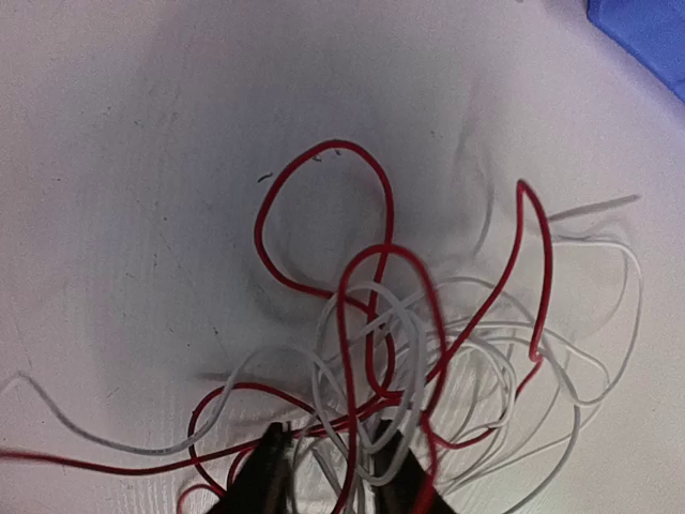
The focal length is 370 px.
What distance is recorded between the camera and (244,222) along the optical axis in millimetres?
95

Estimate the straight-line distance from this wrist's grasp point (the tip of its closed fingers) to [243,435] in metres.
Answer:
0.03

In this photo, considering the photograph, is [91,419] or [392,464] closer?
[392,464]

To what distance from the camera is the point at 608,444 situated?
131 mm

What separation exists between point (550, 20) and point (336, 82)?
0.08 metres

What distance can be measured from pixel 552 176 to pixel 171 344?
0.428 ft

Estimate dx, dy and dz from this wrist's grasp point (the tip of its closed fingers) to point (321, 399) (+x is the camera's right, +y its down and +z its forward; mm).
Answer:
(-3, -7, 12)

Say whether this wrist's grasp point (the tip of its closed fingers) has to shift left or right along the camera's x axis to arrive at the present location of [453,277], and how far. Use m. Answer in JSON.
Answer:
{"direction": "right", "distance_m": 0.036}

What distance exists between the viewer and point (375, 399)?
104mm

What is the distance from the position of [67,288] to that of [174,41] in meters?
0.08

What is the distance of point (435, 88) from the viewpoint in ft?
0.31

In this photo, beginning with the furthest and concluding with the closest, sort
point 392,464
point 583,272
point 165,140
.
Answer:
point 583,272 → point 165,140 → point 392,464

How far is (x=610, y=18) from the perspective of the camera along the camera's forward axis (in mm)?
68

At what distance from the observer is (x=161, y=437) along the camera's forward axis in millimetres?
104

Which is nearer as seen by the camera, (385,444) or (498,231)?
(385,444)

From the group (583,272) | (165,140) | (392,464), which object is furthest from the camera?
(583,272)

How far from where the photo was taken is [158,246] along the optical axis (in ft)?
0.31

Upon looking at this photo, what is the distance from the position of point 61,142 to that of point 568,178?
162mm

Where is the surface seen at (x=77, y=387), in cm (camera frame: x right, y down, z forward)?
(-8.7, 4.7, 9.8)

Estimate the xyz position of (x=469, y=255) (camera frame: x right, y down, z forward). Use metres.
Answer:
(0.041, 0.001, 0.104)

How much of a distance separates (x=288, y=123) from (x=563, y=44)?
3.94 inches

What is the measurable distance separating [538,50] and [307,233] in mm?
97

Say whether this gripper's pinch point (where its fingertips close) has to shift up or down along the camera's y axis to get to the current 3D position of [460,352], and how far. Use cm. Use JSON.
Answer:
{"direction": "up", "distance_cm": 2.0}

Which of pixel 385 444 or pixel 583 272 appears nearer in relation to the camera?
pixel 385 444

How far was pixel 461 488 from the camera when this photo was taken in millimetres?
122

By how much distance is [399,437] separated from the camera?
0.08m

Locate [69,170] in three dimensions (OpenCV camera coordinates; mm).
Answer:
(-78, -24, 87)
